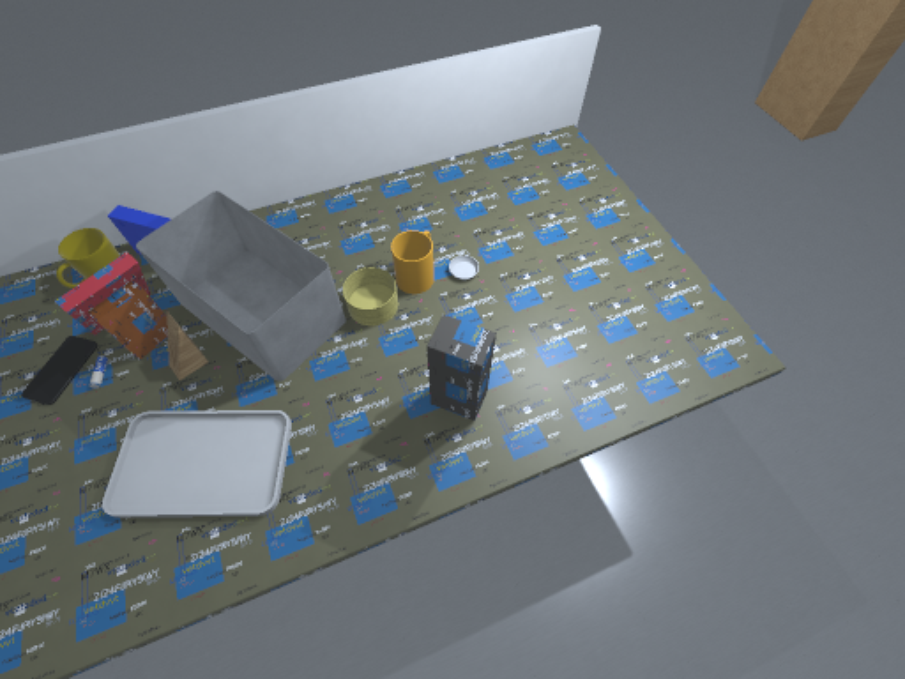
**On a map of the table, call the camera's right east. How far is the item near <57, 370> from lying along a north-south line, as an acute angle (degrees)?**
15

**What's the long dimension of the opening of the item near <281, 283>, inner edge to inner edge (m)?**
0.335

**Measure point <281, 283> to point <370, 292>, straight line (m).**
0.209

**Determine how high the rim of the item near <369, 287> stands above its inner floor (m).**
0.056

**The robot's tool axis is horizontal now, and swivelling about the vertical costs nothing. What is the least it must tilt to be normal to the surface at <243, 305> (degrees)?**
90

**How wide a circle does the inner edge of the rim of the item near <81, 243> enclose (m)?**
0.089

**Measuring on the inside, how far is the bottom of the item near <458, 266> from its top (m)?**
0.013

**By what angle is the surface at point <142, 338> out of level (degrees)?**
90

